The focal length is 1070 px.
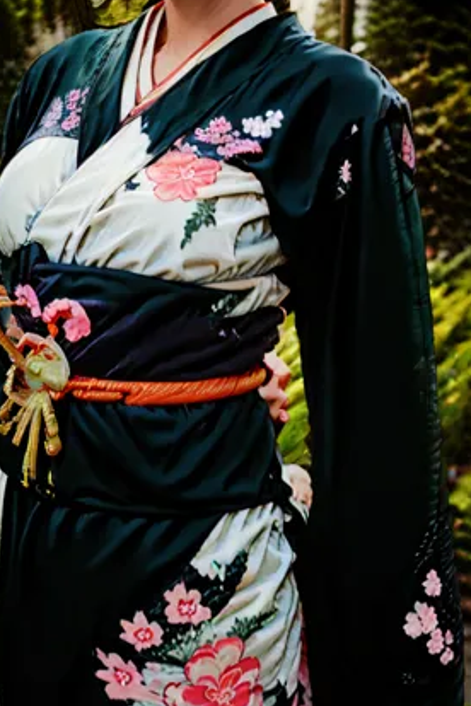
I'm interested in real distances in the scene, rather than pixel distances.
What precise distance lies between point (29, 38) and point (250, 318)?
2714 millimetres

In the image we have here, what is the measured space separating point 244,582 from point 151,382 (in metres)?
0.22

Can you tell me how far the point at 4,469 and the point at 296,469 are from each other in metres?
0.33

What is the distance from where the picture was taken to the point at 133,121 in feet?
3.64

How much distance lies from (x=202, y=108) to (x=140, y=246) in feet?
0.53

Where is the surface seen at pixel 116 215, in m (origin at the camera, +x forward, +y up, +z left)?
(1.05, 0.14, 0.12)

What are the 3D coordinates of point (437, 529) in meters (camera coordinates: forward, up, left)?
(1.10, -0.17, -0.20)

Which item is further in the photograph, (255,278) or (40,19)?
(40,19)

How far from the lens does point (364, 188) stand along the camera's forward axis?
102 centimetres

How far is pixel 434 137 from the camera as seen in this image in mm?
3612

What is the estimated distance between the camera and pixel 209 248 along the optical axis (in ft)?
3.40

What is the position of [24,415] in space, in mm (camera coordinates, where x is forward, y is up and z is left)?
(1121, -65, 221)

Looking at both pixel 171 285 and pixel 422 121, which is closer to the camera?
pixel 171 285

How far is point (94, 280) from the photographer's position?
3.48 ft

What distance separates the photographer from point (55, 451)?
1092 millimetres

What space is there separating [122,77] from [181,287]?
11.1 inches

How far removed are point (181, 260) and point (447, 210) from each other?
276 cm

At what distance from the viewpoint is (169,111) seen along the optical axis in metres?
1.09

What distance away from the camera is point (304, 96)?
104 centimetres

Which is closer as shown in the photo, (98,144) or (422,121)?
(98,144)

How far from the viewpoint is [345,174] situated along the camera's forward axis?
3.38 ft
